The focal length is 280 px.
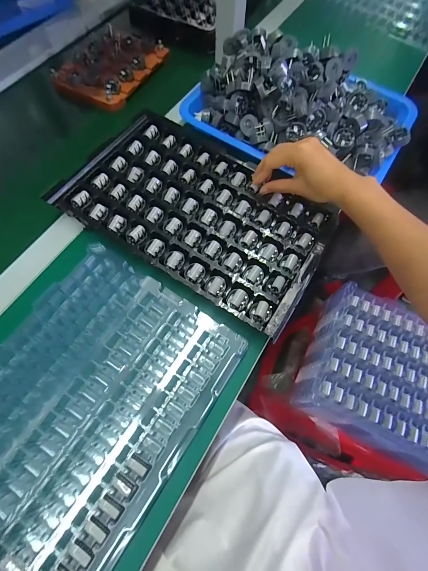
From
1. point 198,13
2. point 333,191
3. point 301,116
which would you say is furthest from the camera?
point 198,13

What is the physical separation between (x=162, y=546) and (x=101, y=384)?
27.5 centimetres

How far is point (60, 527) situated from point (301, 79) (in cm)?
59.7

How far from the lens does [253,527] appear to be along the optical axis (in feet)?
1.211

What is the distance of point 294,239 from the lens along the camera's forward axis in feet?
1.237

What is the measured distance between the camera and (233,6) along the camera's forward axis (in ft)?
1.453

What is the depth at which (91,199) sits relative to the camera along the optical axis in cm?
38.3

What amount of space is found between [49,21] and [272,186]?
25.31 inches

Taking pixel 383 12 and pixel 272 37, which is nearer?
pixel 272 37

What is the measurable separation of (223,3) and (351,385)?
2.143ft

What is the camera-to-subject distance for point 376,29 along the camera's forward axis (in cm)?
58.1

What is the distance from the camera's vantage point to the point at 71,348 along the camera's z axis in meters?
0.319

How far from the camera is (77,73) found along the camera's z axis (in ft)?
1.633

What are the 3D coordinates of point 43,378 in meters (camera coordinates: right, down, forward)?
(-0.189, 0.103, 0.305)

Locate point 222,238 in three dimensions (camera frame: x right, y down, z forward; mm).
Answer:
(12, -63, 369)

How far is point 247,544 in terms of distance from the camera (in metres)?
0.354

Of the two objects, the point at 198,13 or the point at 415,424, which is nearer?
the point at 415,424

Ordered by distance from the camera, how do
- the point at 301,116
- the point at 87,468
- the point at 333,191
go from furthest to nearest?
the point at 301,116 > the point at 333,191 > the point at 87,468

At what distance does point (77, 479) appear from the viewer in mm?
272

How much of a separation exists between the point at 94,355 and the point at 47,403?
66mm

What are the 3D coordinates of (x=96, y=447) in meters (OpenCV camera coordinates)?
(-0.120, 0.165, 0.281)

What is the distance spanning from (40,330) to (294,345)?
876 mm

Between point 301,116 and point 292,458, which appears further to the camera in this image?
point 292,458
